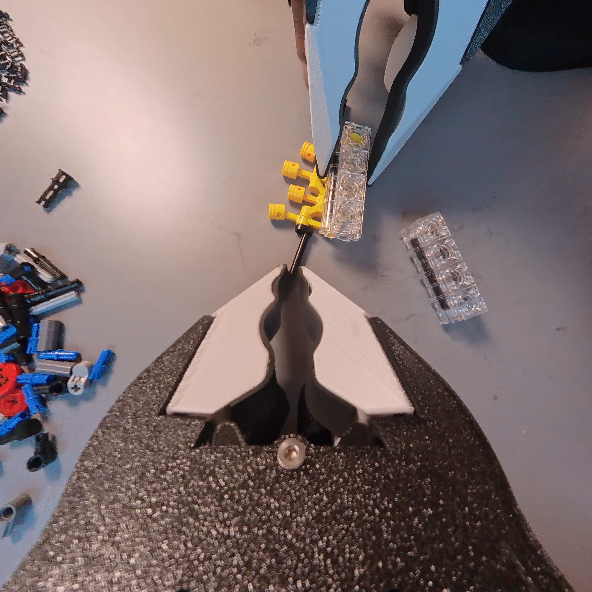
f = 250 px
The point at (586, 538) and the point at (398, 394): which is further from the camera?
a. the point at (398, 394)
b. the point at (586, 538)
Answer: b
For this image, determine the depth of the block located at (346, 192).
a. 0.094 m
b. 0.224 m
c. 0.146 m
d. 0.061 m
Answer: c
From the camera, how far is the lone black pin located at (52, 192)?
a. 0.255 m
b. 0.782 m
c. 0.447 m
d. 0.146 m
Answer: d
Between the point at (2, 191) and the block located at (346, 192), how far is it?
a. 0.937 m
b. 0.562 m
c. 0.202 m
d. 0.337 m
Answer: c
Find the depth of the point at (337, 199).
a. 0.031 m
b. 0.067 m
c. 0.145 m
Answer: c
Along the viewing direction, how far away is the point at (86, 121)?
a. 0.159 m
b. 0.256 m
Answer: a
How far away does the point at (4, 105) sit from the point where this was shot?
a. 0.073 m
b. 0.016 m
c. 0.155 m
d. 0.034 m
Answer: c
